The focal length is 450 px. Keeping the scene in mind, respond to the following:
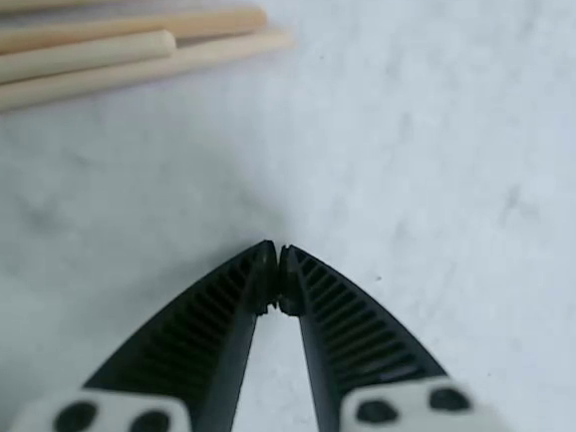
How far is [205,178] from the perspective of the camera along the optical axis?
0.139m

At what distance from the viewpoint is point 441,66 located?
15.3cm

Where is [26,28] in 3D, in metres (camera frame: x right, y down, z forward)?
(-0.066, -0.048, 0.116)

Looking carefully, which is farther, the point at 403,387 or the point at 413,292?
the point at 413,292

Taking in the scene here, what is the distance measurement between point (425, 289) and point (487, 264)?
0.029 m

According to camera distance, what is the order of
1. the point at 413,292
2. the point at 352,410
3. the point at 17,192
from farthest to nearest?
the point at 413,292 → the point at 17,192 → the point at 352,410

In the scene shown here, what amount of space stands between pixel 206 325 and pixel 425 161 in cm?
9.8

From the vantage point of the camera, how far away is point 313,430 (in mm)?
163

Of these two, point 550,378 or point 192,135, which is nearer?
point 192,135

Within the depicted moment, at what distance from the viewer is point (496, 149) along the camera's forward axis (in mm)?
165

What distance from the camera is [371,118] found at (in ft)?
0.491

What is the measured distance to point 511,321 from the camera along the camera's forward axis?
7.12 inches

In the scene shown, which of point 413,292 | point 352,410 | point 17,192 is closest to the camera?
point 352,410

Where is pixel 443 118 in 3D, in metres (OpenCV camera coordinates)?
(0.055, -0.035, 0.157)

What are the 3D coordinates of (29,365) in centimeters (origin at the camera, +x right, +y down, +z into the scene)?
(-7.5, 4.3, 13.5)

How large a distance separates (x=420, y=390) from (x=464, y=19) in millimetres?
128

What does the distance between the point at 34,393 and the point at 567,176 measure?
0.663 feet

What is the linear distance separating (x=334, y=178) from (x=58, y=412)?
0.331ft

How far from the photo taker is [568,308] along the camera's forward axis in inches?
7.43

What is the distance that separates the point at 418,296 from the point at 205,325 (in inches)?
3.71

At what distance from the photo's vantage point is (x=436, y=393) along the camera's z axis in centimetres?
8.0

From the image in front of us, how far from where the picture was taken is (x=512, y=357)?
0.606 ft

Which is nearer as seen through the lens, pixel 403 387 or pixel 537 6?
pixel 403 387
